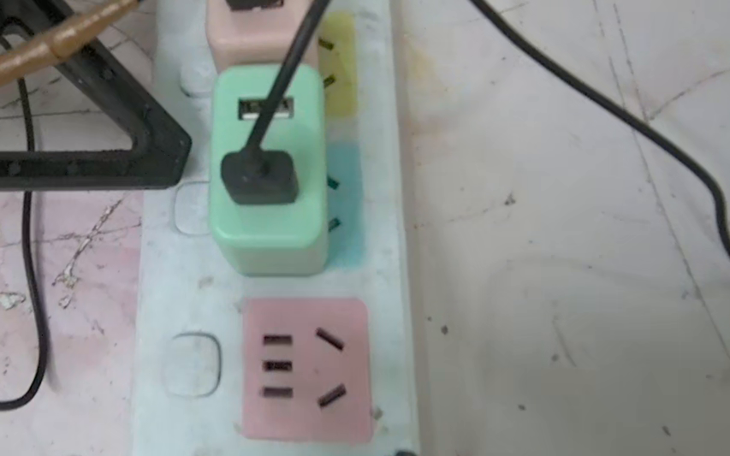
**Question:** Looking at this photo, what's the depth of the pink adapter at x=258, y=37?
A) 30 cm
B) 13 cm
C) 20 cm
D) 46 cm
**Answer:** B

**Question:** I'm trying to figure out if the white power strip at x=156, y=279 or the green adapter at x=270, y=240 is closer to the camera. Which?
A) the green adapter
B) the white power strip
**Answer:** A

**Question:** Depth estimate for the spot at x=4, y=5, please.
A) 12 cm
B) 18 cm
C) 35 cm
D) 25 cm
**Answer:** A

**Question:** Depth of the spot at x=116, y=249 from the viewer?
A) 12 cm
B) 19 cm
C) 32 cm
D) 52 cm
**Answer:** B

**Question:** need distance the spot at x=499, y=191 to the white power strip at x=156, y=279
A) 43 cm
B) 11 cm
C) 22 cm
D) 6 cm
**Answer:** B

**Question:** what depth is the spot at x=14, y=374 at
A) 13 cm
B) 18 cm
**Answer:** B

